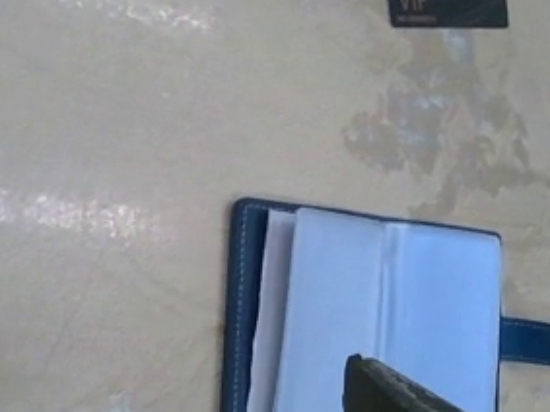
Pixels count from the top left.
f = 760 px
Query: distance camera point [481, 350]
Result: Roughly 35.9 centimetres.
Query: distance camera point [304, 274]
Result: Roughly 29.3 centimetres.
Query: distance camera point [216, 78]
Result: Roughly 29.6 centimetres.
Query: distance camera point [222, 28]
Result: Roughly 29.9 centimetres.
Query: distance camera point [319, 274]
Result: Roughly 30.0 centimetres.
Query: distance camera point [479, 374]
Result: Roughly 35.7 centimetres.
